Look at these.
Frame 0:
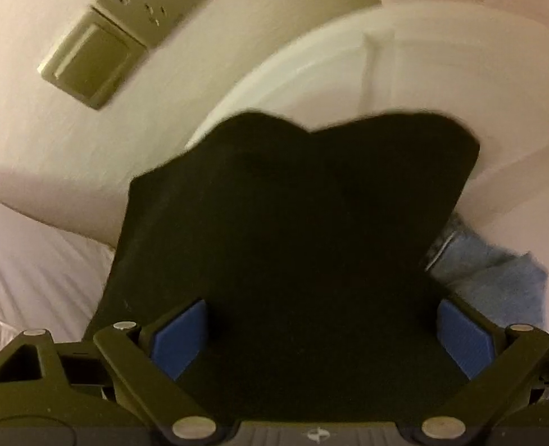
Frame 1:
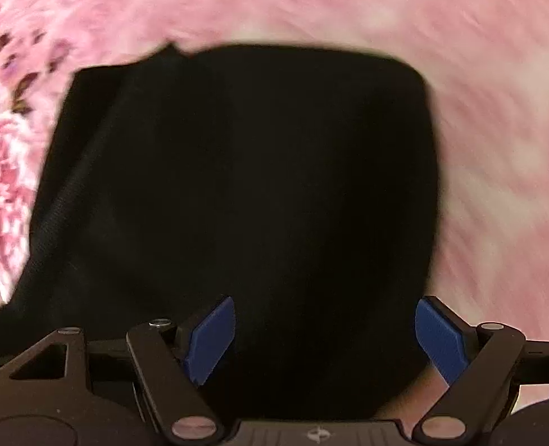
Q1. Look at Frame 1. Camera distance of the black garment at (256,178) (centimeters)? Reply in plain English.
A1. Maybe 26.6 cm.

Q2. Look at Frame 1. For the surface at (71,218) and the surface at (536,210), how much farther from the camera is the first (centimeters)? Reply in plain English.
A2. The surface at (71,218) is 8.8 cm farther back.

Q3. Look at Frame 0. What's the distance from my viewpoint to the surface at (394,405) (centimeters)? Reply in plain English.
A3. Roughly 12.5 cm.

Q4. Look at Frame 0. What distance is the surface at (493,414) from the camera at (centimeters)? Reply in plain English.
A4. About 5.8 cm.

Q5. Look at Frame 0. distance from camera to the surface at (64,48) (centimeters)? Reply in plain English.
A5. Around 36.7 cm.

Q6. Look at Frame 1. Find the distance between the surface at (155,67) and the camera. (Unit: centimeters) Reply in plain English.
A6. It's about 32.3 cm away.

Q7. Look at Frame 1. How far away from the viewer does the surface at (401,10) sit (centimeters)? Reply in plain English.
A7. It's 27.4 cm away.

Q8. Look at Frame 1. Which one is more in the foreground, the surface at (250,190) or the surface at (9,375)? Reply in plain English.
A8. Looks like the surface at (9,375).

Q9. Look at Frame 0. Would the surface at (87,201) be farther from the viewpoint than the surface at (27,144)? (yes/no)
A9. yes

